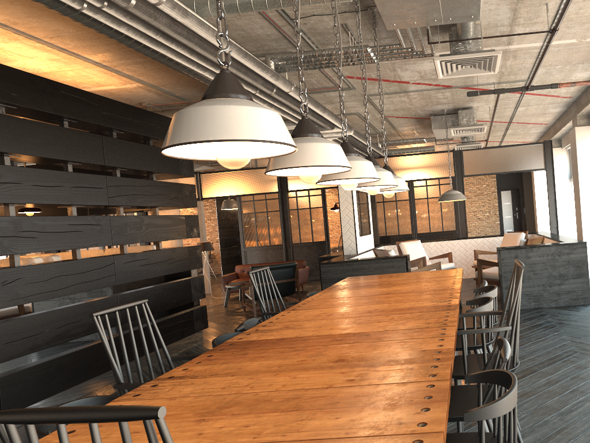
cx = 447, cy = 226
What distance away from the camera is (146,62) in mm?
4805

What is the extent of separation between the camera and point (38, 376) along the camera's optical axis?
3.75m

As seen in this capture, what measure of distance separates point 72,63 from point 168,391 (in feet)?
15.0

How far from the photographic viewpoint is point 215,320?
7.38 meters

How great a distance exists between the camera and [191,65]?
3950mm

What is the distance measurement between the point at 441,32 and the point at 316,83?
208 cm

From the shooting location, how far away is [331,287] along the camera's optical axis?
4085mm

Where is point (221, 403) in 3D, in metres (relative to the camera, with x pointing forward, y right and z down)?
(1.52, -0.71, 0.56)

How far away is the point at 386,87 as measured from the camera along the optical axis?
6447 millimetres

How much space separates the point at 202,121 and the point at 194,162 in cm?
1185

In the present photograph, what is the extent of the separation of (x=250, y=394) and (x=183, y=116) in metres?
0.90

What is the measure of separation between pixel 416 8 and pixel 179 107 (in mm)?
4583

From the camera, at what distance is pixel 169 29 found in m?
3.20

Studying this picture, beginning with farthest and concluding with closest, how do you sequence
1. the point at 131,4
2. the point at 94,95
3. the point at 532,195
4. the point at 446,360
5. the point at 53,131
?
the point at 532,195, the point at 94,95, the point at 53,131, the point at 131,4, the point at 446,360

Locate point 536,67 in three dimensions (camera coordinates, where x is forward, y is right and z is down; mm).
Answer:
(4936, 918, -1637)

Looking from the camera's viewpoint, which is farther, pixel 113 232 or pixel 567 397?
pixel 113 232

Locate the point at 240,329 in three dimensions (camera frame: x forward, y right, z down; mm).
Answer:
(3112, -1338, 670)

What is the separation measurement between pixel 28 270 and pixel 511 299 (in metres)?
3.74

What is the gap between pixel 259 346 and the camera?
2211 millimetres

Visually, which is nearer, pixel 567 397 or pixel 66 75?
pixel 567 397

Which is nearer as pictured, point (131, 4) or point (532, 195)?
point (131, 4)

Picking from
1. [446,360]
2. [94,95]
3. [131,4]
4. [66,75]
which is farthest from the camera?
[66,75]

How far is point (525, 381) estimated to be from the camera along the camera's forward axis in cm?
368
